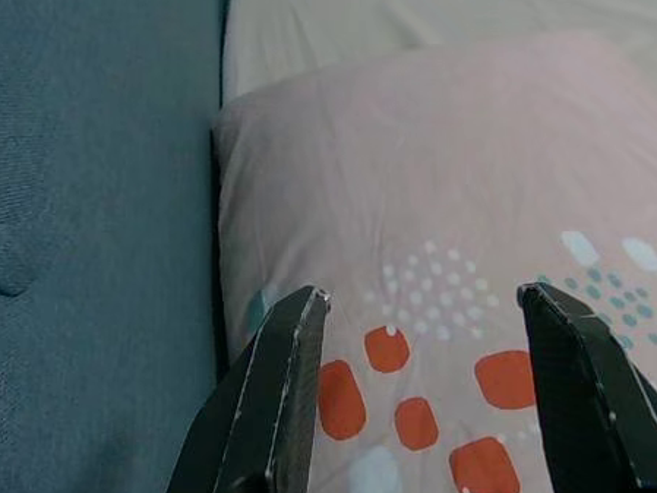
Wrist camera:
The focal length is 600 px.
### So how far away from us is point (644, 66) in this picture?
598 mm

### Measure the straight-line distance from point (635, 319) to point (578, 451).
244 mm

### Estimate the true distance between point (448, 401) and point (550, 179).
160 mm

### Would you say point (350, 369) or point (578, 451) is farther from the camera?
point (350, 369)

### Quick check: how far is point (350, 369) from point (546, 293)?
212 mm

